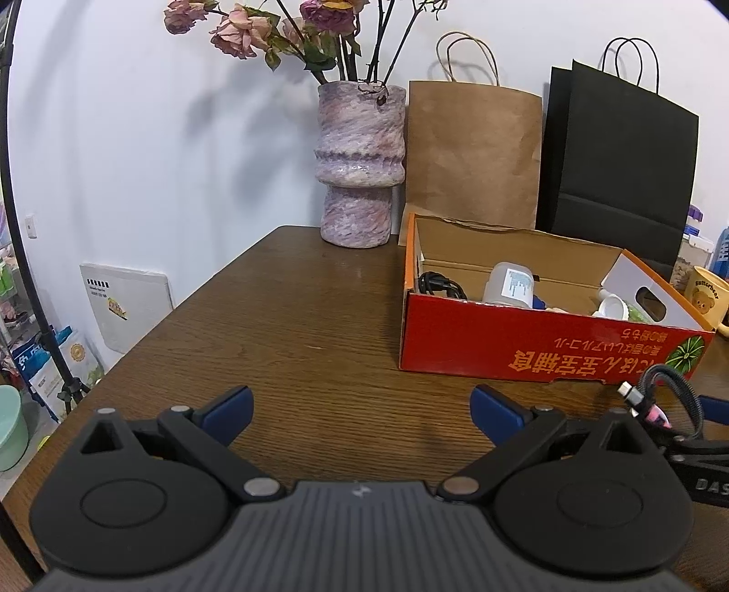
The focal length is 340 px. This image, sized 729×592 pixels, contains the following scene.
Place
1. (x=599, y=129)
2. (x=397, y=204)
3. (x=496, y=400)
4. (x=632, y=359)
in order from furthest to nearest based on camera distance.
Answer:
(x=397, y=204) → (x=599, y=129) → (x=632, y=359) → (x=496, y=400)

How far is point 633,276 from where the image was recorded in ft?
1.170

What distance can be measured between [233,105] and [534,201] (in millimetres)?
551

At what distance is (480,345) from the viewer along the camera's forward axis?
0.789ft

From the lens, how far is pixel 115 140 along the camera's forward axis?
0.595 meters

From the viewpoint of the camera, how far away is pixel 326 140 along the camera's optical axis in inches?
16.70

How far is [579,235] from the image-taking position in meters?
0.411

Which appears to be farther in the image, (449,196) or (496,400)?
(449,196)

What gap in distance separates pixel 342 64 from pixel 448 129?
0.180 meters

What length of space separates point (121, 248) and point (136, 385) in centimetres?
73.2

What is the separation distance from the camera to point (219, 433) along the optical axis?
10.4cm

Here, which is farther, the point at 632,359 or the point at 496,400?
the point at 632,359

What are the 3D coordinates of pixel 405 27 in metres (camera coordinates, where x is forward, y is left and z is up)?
(0.413, -0.069, 0.448)

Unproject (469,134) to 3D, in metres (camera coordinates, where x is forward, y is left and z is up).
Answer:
(0.433, -0.155, 0.246)

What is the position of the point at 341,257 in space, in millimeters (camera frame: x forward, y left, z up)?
(469, 30, 65)

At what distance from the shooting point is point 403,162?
47.4 centimetres

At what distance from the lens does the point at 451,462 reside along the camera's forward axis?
191mm

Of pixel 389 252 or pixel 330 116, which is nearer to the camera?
pixel 330 116

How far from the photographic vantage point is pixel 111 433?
0.072m

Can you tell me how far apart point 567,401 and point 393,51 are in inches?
21.41

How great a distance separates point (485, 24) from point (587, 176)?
11.61 inches

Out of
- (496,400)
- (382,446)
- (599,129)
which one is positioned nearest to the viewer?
(496,400)

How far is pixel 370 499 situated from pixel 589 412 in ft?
0.827
